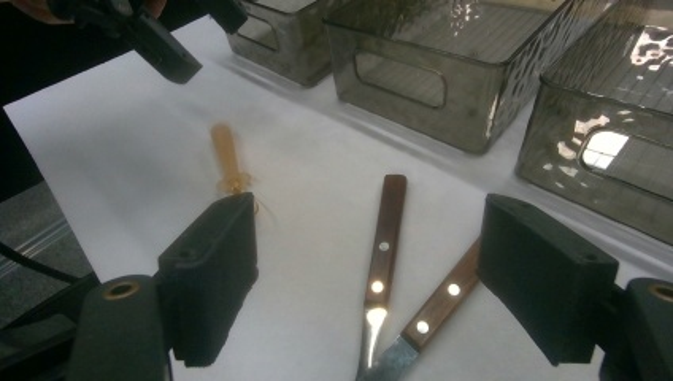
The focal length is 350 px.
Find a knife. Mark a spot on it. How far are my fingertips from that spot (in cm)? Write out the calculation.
Where the fingertips would meet: pixel (363, 210), depth ≈ 11.2 cm
Knife: pixel (454, 289), depth ≈ 18.7 cm
Ahead = object depth − fingertip depth = 18.7 − 11.2 = 7.5 cm
Right of the fingertips ≈ 5.6 cm
Down from the fingertips ≈ 4.7 cm
Total distance = √(ahead² + right² + down²) = √(7.5² + 5.6² + 4.7²) = 10.5 cm
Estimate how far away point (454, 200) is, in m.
0.236
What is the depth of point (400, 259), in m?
0.213
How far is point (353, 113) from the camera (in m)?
0.316
